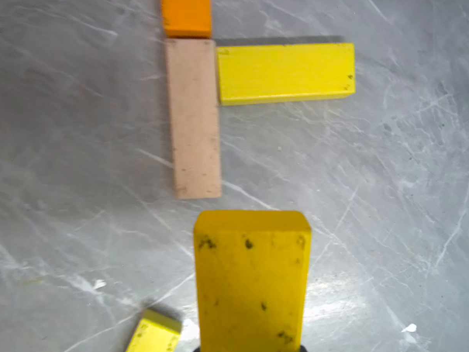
Prompt: How wide is the tan plank located at <190, 55> where the fingers would close on it? Reply in plain English.
Response: To fit around the tan plank located at <190, 55>, the fingers should spread 29 mm.

Prompt: Please estimate the real-world length of the yellow block located at <280, 73>, taking its longest visible dimension. Reply in plain English.
Response: The longest visible dimension of the yellow block located at <280, 73> is 88 mm.

Prompt: How far from the camera would you say the yellow plank located at <252, 247> is? Reply in plain English.
Response: Looking through the camera, the yellow plank located at <252, 247> is about 63 mm away.

Prompt: Length of the straight line joining the yellow plank located at <252, 247> and the tan plank located at <190, 55>? Reply in plain English.
Response: The distance of the yellow plank located at <252, 247> from the tan plank located at <190, 55> is about 138 mm.

Prompt: Kindly provide the distance between the yellow block located at <280, 73> and the orange block located at <185, 0>. Reply in plain English.
Response: As the crow flies, the yellow block located at <280, 73> to the orange block located at <185, 0> is 67 mm.

